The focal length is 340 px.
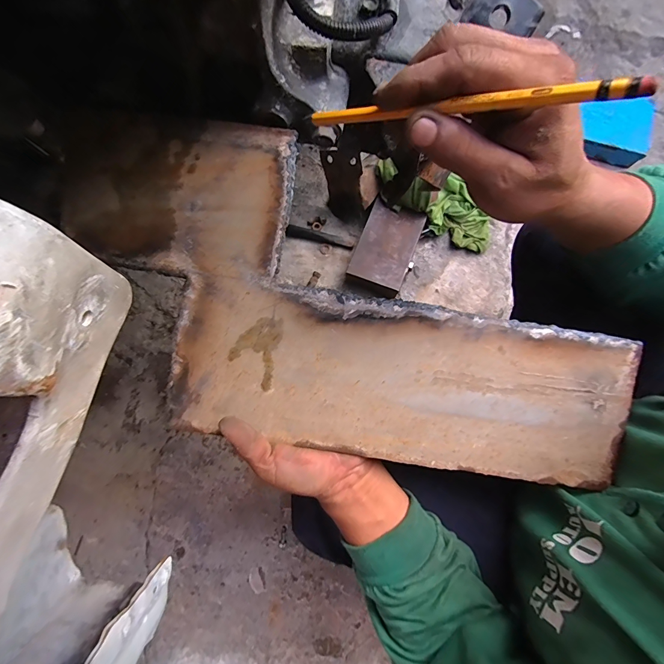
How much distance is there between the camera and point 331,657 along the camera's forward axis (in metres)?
0.602

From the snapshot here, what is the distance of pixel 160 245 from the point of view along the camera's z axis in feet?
0.932

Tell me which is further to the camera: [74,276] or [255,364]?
[255,364]

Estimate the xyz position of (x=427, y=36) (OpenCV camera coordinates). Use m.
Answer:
(0.074, -0.229, 0.263)

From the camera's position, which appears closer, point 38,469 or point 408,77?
point 38,469

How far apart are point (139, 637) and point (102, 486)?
489mm

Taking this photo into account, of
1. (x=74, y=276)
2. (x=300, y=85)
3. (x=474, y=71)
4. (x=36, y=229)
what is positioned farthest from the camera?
(x=300, y=85)

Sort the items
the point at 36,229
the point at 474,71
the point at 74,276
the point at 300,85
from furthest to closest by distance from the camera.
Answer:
the point at 300,85, the point at 474,71, the point at 74,276, the point at 36,229

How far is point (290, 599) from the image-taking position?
618 millimetres

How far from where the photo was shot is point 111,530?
63.8 centimetres

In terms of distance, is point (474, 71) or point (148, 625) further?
point (148, 625)

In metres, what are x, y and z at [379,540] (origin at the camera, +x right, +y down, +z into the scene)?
(0.041, 0.180, 0.294)

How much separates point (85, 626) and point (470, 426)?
333 mm

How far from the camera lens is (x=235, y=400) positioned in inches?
11.43

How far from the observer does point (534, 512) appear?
310 mm

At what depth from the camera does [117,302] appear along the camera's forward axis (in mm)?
164

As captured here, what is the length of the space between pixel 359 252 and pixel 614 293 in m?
0.422

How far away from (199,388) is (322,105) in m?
0.251

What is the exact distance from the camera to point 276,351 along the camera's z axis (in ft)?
0.936

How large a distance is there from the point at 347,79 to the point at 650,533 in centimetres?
38.3

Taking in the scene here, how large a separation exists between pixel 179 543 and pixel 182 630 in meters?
0.142

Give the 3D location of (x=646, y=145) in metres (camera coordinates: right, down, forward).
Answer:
(0.745, -0.442, 0.804)

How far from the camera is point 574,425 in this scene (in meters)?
0.284
